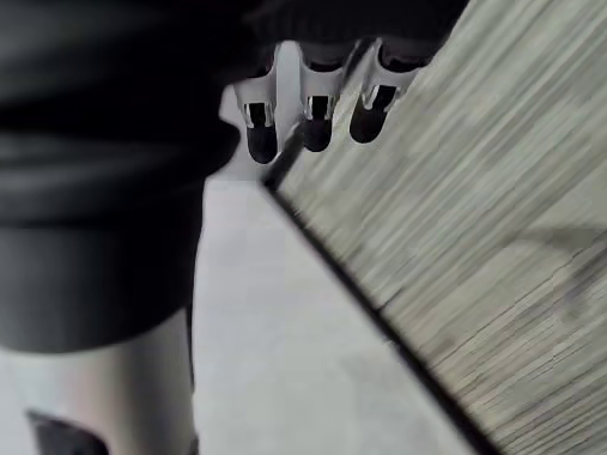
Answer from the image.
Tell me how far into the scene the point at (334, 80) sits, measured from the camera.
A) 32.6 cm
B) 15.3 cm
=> B
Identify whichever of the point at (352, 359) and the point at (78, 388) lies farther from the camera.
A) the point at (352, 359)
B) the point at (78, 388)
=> A
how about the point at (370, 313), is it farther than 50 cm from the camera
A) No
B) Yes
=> B
